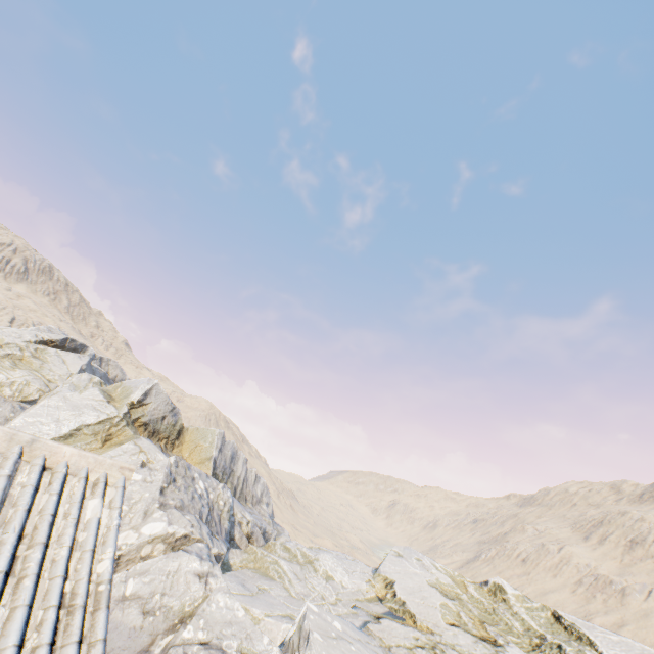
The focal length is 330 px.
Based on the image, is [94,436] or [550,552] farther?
[550,552]

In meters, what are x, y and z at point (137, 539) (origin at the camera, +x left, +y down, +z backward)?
(6.65, 7.44, -11.47)

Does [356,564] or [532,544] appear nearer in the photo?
[356,564]

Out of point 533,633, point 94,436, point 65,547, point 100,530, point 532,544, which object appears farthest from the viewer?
point 532,544

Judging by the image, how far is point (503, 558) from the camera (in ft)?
213

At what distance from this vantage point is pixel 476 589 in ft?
50.0

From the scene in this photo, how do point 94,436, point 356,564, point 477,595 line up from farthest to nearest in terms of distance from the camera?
point 94,436, point 356,564, point 477,595

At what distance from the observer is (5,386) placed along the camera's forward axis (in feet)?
73.3

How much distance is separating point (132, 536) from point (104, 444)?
35.8ft

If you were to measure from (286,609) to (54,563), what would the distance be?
13.6m

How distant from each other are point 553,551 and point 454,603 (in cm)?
6778

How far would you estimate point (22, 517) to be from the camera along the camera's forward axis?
2375mm

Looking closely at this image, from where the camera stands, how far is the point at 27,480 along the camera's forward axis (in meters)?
2.56

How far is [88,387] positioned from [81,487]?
81.4ft

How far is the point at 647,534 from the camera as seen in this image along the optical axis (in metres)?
59.4

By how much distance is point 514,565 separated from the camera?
61.0 m

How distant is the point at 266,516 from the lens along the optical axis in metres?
29.2

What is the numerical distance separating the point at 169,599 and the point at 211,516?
7.89m

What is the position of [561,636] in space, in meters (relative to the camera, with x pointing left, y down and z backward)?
(-8.60, 11.33, -11.98)

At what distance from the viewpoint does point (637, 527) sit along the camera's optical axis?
6322 centimetres

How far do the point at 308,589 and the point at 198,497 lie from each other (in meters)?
6.61

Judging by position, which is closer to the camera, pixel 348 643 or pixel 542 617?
pixel 348 643

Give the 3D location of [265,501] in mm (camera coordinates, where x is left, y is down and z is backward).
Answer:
(6109, 17217, -32312)
